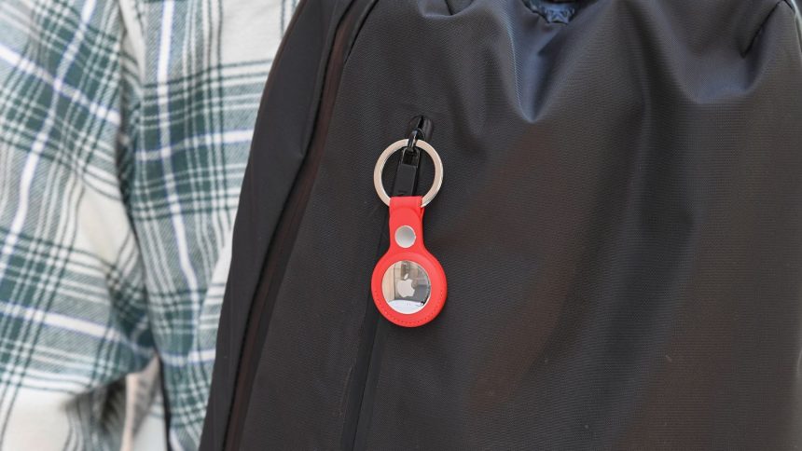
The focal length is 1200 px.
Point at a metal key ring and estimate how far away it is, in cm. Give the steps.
Position in the image: (397, 148)
Endpoints: (373, 170), (442, 170)
Size in the image = 442 − 373 = 69 px
Physical size ≈ 3.8 cm
Distance from the camera = focal length × physical size / size in the image = 1200 × 3.8 / 69 = 66.1 cm
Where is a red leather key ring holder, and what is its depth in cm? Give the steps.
Position in the image: (407, 253)
Endpoints: (404, 140), (409, 326)
Size in the image = √((409 − 404)² + (326 − 140)²) = 186 px
Physical size ≈ 10.2 cm
Distance from the camera = focal length × physical size / size in the image = 1200 × 10.2 / 186 = 65.8 cm
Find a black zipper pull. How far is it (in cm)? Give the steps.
Position in the image: (411, 157)
Endpoints: (401, 195), (422, 116)
Size in the image = √((422 − 401)² + (195 − 116)²) = 82 px
Physical size ≈ 4.5 cm
Distance from the camera = focal length × physical size / size in the image = 1200 × 4.5 / 82 = 65.9 cm
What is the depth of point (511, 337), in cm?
64.0
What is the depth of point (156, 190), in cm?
81.8
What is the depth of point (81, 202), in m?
0.80
